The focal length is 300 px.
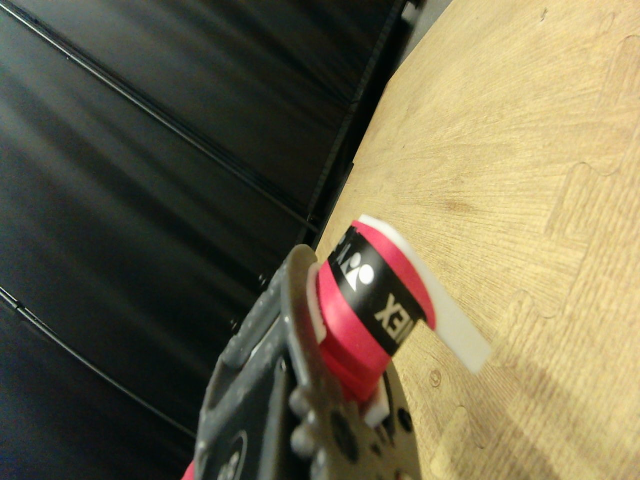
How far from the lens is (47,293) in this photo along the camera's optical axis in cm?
64.7

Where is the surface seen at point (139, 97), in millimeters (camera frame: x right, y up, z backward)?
(-339, 243, -601)

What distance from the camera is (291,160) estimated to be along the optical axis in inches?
24.65

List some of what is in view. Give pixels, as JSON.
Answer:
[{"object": "wrapped handle", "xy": [364, 311]}]

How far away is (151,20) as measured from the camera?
60.1cm

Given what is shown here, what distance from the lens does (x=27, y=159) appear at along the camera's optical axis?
0.64m

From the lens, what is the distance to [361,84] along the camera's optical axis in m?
0.61

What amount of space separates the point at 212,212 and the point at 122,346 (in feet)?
1.11

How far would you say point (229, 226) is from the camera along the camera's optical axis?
0.64 metres

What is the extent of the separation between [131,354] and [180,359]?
0.336ft

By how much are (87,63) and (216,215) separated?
0.41 meters

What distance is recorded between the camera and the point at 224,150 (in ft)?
2.03

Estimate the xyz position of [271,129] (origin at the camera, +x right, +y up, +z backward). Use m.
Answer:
(-0.070, 0.182, -0.618)

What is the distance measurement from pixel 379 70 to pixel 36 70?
0.74 metres

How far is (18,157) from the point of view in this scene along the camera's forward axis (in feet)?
2.13
